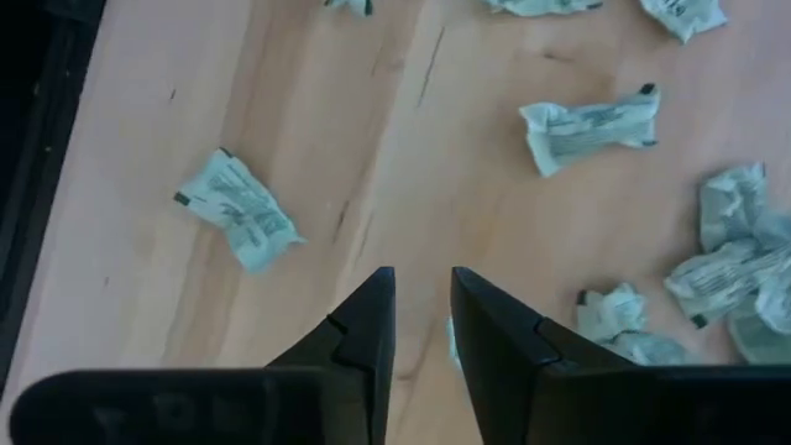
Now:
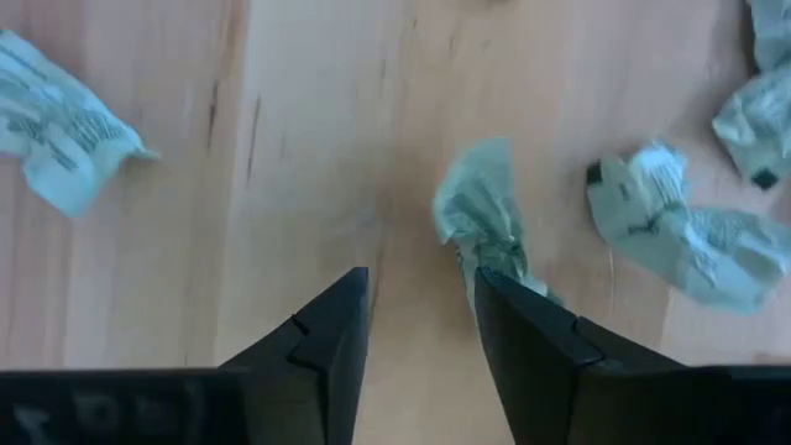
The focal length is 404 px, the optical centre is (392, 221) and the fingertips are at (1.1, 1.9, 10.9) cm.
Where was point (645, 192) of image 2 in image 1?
[612, 318]
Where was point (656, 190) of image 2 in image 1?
[619, 319]
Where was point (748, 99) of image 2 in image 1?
[690, 268]
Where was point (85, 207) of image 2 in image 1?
[260, 271]
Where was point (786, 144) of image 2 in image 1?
[713, 302]
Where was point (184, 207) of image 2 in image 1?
[315, 278]
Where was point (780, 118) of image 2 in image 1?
[709, 285]
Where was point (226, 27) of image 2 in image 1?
[360, 167]
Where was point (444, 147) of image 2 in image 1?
[483, 264]
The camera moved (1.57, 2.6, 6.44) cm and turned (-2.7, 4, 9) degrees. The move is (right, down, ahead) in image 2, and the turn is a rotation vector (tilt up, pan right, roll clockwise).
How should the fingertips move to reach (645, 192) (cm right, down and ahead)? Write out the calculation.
In image 1: (612, 318)
Lens distortion: small
Corrected for the turn = (612, 318) rotated by (2.7, -4, -9) degrees = (586, 263)
Shift in y = 263 - 192 = 71 px
Pixels from centre = 263 - 221 = 42 px
Depth = (focal length * move down - pixels from centre * move ahead) / shift = (404 * 2.6 - 42 * 6.44) / 71 = (1050.4 - 270.48) / 71 = 779.92 / 71 = 11.0 cm
Right of the camera = (x - centre x) * depth / focal length = (645 - 392) * 11.0 / 404 = 6.9 cm
Down from the camera = (y - centre y) * depth / focal length = (192 - 221) * 11.0 / 404 = -0.8 cm
From the fingertips = (right, down, depth) - fingertips = (6.9, -0.8, 11.0) - (1.1, 1.9, 10.9) = (5.8, -2.7, 0.1) cm
Would the fingertips close on that exact spot? no
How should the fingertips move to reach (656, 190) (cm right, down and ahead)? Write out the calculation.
In image 1: (619, 319)
Lens distortion: small
Corrected for the turn = (619, 319) rotated by (2.7, -4, -9) degrees = (592, 263)
Shift in y = 263 - 190 = 73 px
Pixels from centre = 263 - 221 = 42 px
Depth = (focal length * move down - pixels from centre * move ahead) / shift = (404 * 2.6 - 42 * 6.44) / 73 = (1050.4 - 270.48) / 73 = 779.92 / 73 = 10.7 cm
Right of the camera = (x - centre x) * depth / focal length = (656 - 392) * 10.7 / 404 = 7.0 cm
Down from the camera = (y - centre y) * depth / focal length = (190 - 221) * 10.7 / 404 = -0.8 cm
From the fingertips = (right, down, depth) - fingertips = (7.0, -0.8, 10.7) - (1.1, 1.9, 10.9) = (5.9, -2.7, -0.2) cm
Would the fingertips close on that exact spot? no
